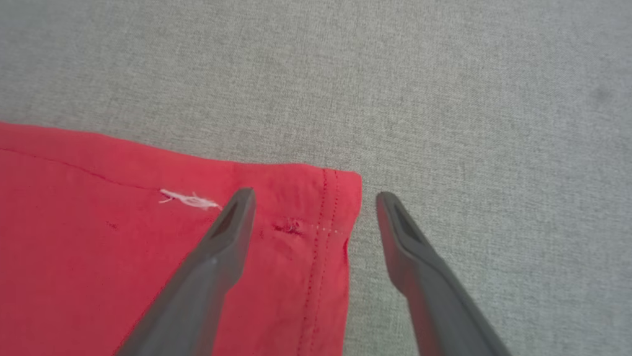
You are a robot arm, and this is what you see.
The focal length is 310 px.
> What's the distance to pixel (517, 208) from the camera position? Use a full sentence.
From the lens, pixel (517, 208) is about 0.150 meters away.
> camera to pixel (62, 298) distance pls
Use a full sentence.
The camera's distance to pixel (62, 298) comes out to 0.123 meters.
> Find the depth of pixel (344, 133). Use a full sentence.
Pixel (344, 133) is at a depth of 0.154 meters.
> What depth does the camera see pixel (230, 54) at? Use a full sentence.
The range from the camera to pixel (230, 54) is 0.164 meters.
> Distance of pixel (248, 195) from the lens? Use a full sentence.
Measured from the camera, pixel (248, 195) is 0.099 meters away.
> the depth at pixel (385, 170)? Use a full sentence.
The distance between the lens and pixel (385, 170) is 0.150 meters.
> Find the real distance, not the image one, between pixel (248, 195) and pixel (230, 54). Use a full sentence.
From pixel (248, 195) to pixel (230, 54) it is 0.101 meters.
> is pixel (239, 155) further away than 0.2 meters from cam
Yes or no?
No
